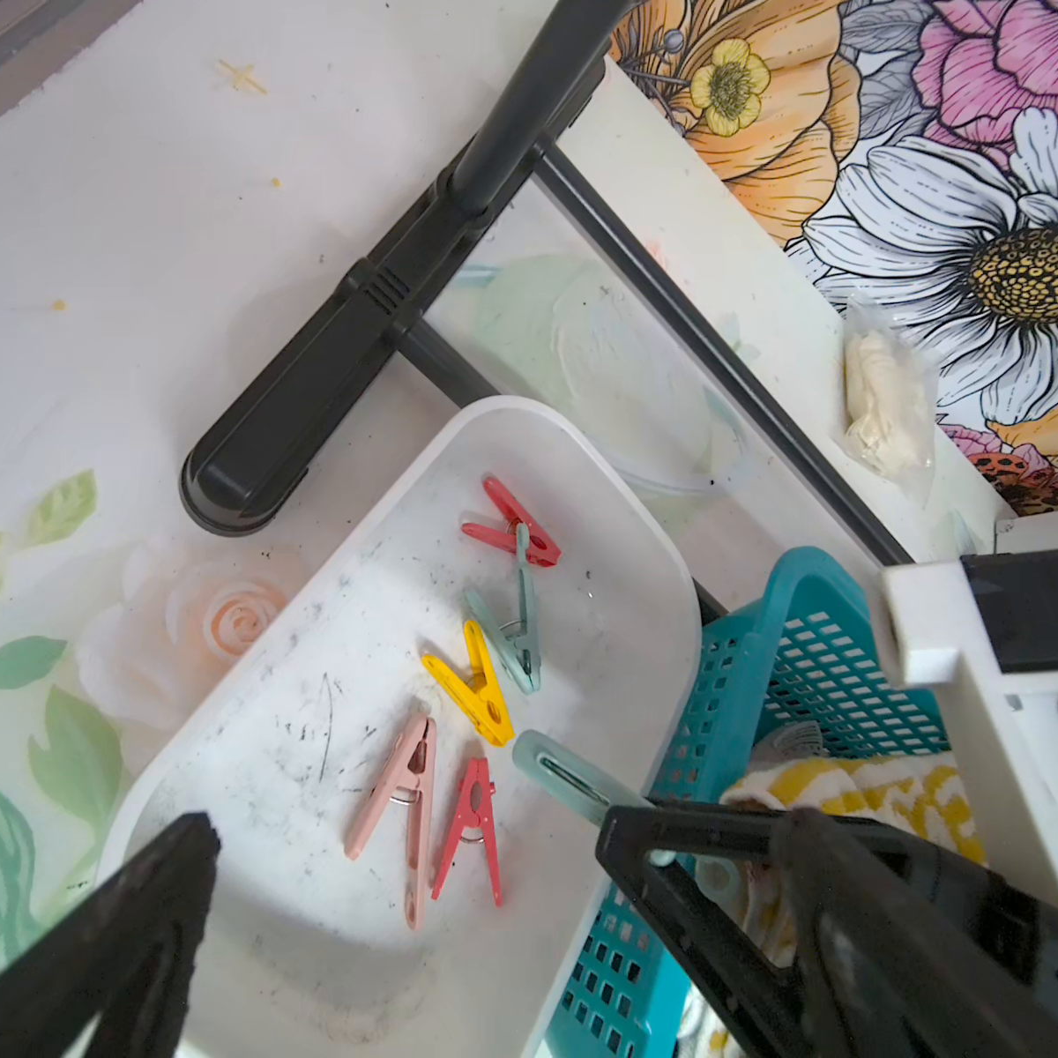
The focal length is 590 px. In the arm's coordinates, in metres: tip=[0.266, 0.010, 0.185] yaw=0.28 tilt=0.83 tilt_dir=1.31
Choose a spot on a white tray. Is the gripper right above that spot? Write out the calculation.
White tray: pixel (247, 759)
Going straight down, the gripper lands at: (296, 731)
Error right in the image ≈ -0.018 m
Error up in the image ≈ -0.008 m
Image right, in the arm's axes = (cos(yaw), sin(yaw)) = (cos(0.28), sin(0.28)) = (0.961, 0.276)
Image up, in the arm's axes = (-sin(yaw), cos(yaw)) = (-0.276, 0.961)
Move = error right · image right + error up · image up = -0.018 · (0.961, 0.276) + (-0.008) · (-0.276, 0.961) = (-0.015, -0.013) m
New position = tip + move = (0.266, 0.010) + (-0.015, -0.013) = (0.251, -0.003) m
Distance to move = √((-0.015)² + (-0.013)²) = 0.01985 m
Lined up (within 0.02 m)? 0.01985 < 0.02, so yes
